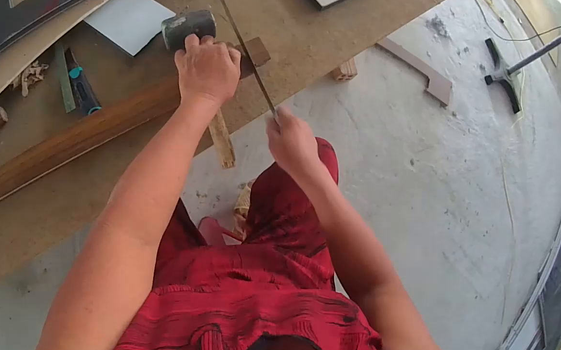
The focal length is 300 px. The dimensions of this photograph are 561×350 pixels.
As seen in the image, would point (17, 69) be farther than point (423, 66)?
No

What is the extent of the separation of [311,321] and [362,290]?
0.17 metres

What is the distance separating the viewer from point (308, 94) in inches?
43.63

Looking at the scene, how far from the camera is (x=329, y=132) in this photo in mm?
1123

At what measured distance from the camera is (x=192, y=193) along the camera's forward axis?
3.273ft

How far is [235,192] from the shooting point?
39.89 inches

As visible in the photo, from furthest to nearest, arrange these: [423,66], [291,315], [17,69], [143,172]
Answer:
[423,66] > [17,69] > [143,172] > [291,315]

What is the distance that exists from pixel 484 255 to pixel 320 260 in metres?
1.38

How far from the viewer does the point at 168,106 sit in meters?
0.39

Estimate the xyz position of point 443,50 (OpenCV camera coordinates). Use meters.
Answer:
(0.943, -0.644, 1.375)

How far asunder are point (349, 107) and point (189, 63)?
88.8cm

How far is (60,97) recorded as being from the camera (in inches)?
14.90

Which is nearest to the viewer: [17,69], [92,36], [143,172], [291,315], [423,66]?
[291,315]

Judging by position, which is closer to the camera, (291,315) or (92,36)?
(291,315)

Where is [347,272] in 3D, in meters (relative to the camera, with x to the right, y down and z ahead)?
(0.094, 0.135, 0.385)

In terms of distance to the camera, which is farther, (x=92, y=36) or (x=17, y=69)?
(x=92, y=36)

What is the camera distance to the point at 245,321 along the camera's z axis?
21.6 cm

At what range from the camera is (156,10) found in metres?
0.42

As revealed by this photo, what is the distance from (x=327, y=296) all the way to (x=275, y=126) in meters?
0.26

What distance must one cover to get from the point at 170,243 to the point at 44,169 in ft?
0.85

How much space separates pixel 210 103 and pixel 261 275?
9.16 inches

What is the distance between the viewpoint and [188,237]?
544 millimetres

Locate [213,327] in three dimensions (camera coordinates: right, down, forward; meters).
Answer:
(-0.047, 0.120, 0.204)
